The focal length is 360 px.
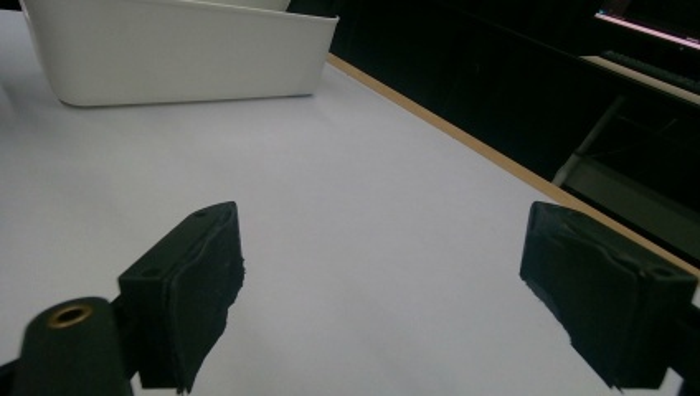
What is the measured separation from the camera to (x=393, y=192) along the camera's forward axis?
328 mm

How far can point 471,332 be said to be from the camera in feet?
0.74

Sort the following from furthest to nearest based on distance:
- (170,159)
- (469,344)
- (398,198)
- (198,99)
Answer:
(198,99)
(398,198)
(170,159)
(469,344)

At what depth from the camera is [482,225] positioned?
12.85 inches

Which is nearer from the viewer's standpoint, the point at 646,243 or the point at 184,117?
the point at 184,117

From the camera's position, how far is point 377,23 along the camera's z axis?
149.6cm

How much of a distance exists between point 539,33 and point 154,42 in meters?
2.03

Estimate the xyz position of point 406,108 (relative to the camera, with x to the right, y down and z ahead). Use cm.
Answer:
(9.1, -14.2, 56.7)

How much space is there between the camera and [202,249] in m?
0.07

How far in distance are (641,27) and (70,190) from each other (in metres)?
1.71

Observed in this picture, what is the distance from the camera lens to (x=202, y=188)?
0.26 m

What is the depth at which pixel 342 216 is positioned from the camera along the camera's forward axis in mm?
279

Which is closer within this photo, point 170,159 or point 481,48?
point 170,159

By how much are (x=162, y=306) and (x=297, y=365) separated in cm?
13.4

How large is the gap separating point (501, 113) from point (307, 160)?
165.3cm

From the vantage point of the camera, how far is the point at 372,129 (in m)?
0.42

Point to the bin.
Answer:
[180, 56]

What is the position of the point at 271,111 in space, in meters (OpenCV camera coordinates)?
(-0.084, -0.093, 0.387)
